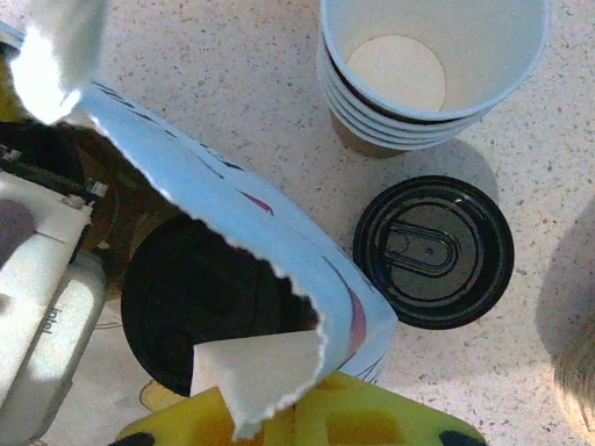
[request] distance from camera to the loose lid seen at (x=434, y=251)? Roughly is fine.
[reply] 11 inches.
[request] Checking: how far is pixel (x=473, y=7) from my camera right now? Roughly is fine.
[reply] 8 inches.
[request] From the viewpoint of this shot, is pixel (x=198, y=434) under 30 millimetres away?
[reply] No.
